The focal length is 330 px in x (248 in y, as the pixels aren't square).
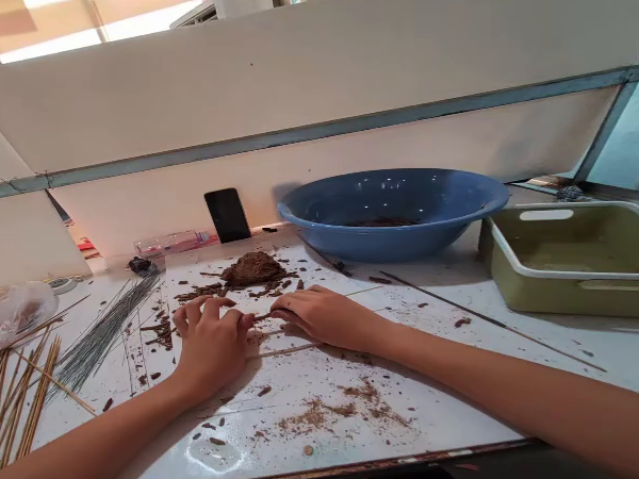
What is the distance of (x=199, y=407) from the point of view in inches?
12.70

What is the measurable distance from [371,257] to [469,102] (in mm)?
431

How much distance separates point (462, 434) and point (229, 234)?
653 mm

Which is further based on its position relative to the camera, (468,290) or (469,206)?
(469,206)

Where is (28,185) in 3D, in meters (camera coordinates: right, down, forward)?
(-0.597, -0.161, 0.601)

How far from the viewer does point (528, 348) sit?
44.0cm

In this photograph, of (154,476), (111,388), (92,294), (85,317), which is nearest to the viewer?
(154,476)

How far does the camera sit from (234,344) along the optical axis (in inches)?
14.66

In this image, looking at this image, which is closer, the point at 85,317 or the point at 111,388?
the point at 111,388

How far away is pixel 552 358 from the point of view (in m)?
0.425

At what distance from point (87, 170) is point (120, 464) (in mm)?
673

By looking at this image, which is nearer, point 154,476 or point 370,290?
point 154,476

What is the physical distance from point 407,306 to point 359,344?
160mm

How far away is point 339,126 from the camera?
2.406ft

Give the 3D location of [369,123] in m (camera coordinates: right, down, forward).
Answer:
(0.085, -0.290, 0.747)

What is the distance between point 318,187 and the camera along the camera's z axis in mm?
782

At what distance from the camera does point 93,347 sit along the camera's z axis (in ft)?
1.437

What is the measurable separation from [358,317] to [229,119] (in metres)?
0.546

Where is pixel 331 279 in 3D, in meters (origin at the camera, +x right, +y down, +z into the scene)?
(0.019, 0.096, 0.607)

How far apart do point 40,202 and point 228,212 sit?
425 millimetres

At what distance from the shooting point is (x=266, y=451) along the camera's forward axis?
28.2 cm

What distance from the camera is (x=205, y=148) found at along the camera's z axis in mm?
683

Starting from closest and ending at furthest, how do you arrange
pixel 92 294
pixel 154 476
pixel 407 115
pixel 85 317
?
pixel 154 476 → pixel 85 317 → pixel 92 294 → pixel 407 115
